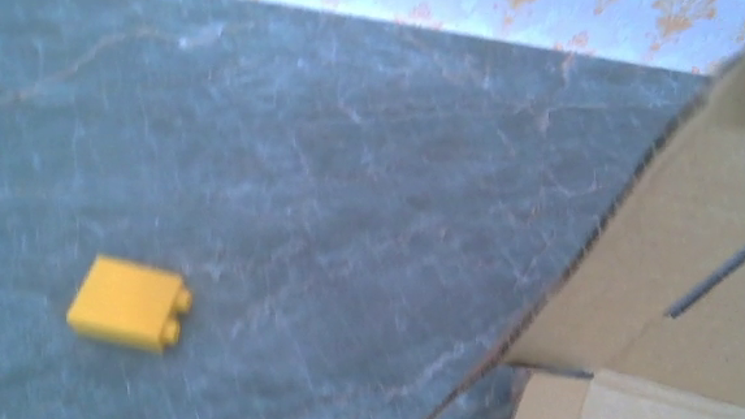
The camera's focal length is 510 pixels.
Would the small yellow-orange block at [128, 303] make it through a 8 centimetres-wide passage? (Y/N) Y
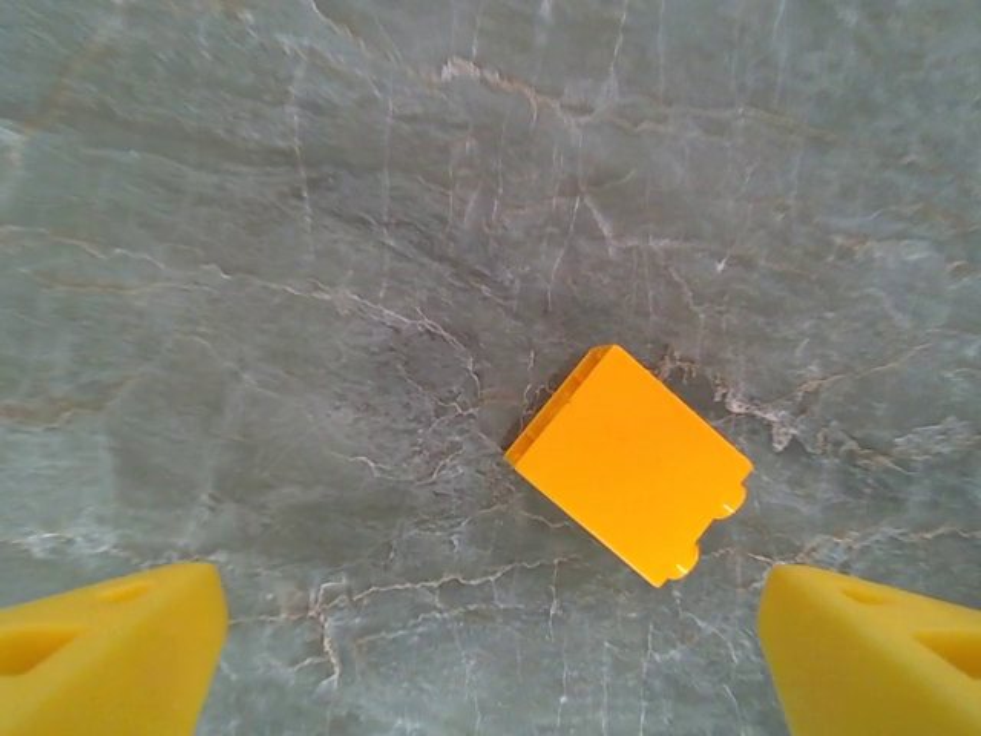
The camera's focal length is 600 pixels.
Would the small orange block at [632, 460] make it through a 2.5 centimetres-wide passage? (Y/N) N
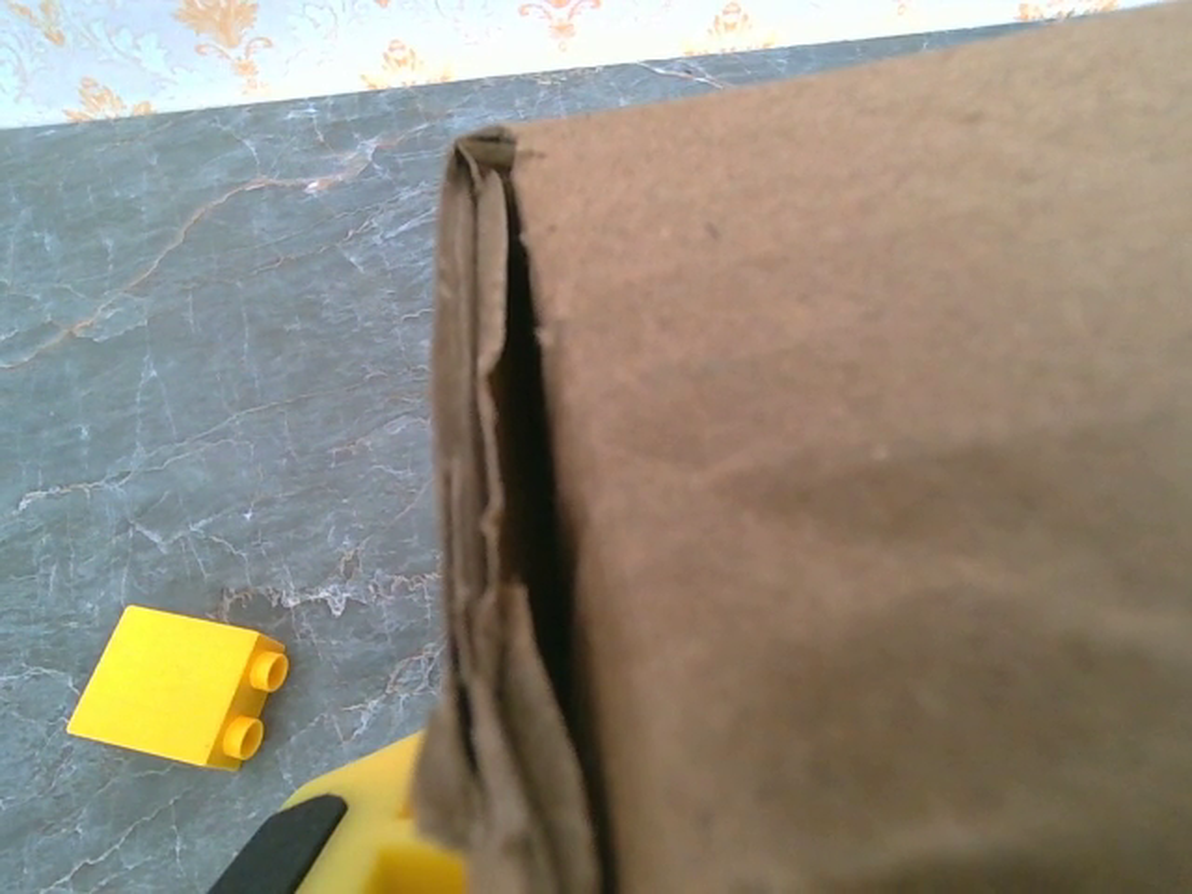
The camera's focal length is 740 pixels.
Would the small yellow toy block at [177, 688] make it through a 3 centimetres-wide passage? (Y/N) N
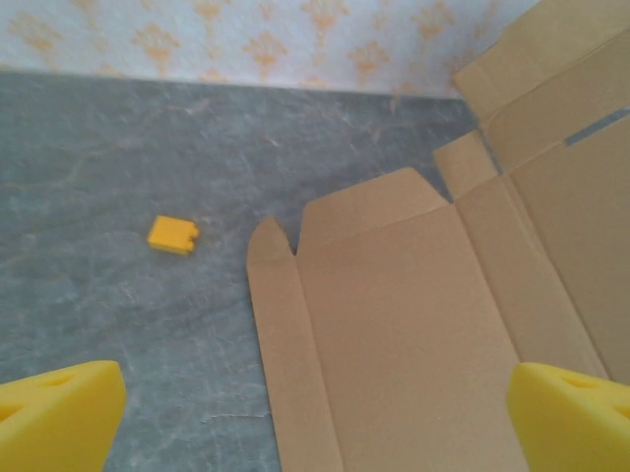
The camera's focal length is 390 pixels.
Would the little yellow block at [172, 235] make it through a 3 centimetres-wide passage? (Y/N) N
